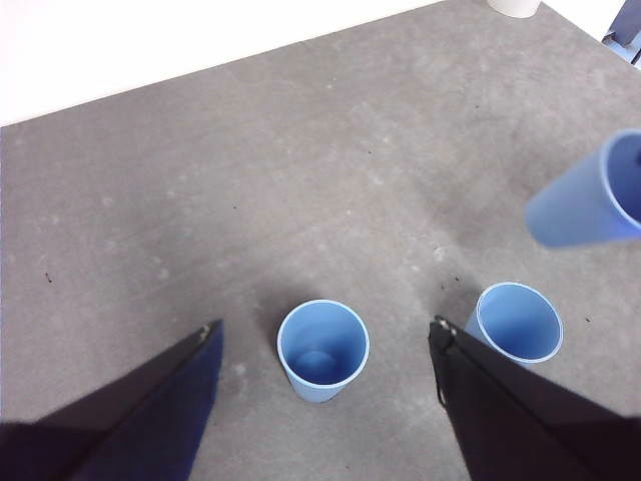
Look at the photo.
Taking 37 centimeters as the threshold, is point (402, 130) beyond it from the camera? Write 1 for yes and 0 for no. 1
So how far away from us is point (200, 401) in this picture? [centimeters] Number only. 11.2
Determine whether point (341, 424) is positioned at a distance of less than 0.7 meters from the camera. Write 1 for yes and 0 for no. 1
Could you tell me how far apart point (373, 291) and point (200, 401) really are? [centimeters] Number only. 46.5
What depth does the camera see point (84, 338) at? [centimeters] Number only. 50.3
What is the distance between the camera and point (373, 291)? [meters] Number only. 0.569
